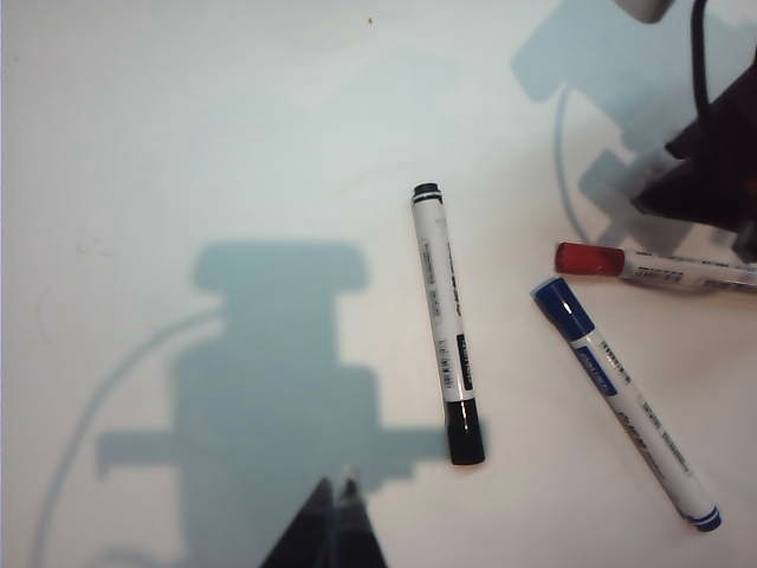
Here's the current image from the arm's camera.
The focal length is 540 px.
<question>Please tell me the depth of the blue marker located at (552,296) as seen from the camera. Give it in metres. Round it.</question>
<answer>0.28 metres</answer>
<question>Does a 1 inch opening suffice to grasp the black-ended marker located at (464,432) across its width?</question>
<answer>Yes</answer>
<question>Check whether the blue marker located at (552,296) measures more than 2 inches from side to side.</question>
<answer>No</answer>
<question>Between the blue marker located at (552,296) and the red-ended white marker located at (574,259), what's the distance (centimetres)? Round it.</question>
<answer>2 centimetres</answer>
